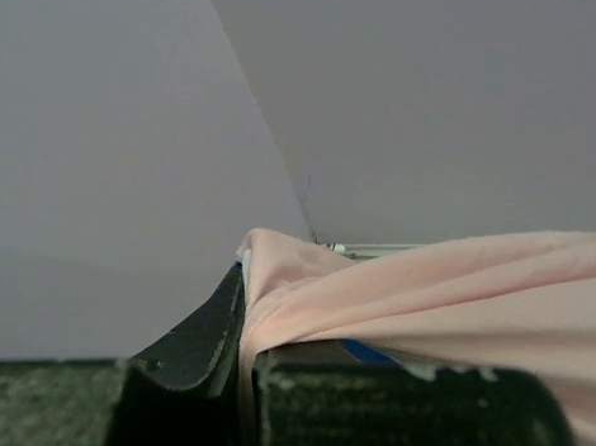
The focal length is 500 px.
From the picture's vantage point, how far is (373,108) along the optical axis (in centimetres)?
59.0

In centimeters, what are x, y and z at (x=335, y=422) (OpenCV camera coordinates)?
(0.2, 1.2, 3.1)

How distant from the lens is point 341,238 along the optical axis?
2.725 feet

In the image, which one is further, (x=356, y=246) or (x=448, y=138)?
(x=356, y=246)

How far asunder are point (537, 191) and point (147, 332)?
0.496 metres

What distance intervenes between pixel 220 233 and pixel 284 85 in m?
0.197

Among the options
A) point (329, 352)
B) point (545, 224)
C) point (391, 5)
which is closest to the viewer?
point (329, 352)

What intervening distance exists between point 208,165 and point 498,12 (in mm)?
314

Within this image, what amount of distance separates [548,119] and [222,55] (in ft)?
1.181

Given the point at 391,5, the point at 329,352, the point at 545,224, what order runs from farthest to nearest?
the point at 545,224 → the point at 391,5 → the point at 329,352

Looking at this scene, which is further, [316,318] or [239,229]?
[239,229]

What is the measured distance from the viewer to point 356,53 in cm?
53.5

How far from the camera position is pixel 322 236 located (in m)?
0.837

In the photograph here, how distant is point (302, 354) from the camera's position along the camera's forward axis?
3.12 inches

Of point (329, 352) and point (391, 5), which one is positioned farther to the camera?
point (391, 5)

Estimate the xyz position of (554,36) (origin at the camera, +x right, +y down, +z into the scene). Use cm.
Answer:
(23.9, -17.5, 46.6)

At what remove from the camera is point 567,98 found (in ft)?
1.695

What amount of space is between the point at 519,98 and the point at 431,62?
0.101 meters

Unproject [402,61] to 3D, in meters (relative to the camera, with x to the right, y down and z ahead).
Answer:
(0.111, -0.172, 0.528)

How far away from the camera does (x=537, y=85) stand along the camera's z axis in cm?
51.3

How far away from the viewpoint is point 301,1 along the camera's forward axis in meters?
0.500

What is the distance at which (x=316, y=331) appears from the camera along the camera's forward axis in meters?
0.091

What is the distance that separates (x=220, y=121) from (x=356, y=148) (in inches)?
7.97
